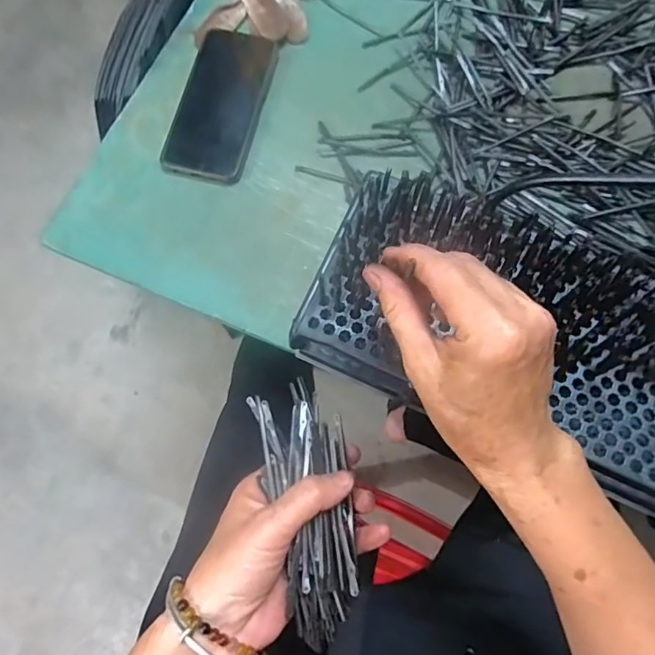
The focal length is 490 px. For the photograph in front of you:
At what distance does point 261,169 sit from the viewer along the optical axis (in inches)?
18.10

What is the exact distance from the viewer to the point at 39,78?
1.19 metres

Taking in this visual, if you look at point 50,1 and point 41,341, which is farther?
point 50,1

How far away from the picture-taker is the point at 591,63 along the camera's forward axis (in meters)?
0.49

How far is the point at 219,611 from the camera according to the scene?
252 millimetres

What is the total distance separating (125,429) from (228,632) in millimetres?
807

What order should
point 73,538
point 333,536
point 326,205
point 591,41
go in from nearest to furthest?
point 333,536, point 326,205, point 591,41, point 73,538

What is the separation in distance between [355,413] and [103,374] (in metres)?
0.53

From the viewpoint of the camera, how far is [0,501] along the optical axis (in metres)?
0.95

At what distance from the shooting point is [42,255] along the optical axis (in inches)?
41.19

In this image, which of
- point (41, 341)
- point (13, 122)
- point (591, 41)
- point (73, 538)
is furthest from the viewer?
point (13, 122)

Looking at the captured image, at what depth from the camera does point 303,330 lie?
0.33m

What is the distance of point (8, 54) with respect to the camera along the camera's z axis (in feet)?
3.76

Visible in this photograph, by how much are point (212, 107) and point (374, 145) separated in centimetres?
16.1

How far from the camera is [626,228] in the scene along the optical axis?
440 millimetres

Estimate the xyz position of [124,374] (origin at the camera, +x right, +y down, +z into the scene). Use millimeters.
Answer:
(-423, 99, 1016)

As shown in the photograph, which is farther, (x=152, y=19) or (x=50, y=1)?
(x=50, y=1)

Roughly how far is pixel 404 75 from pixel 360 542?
434 millimetres

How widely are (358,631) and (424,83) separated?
498 mm

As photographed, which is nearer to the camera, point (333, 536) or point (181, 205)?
point (333, 536)

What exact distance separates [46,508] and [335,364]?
32.91 inches

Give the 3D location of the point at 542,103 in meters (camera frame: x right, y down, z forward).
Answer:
(0.212, -0.221, 0.481)

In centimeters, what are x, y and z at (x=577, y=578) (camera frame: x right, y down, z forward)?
(11.5, 11.5, 22.4)
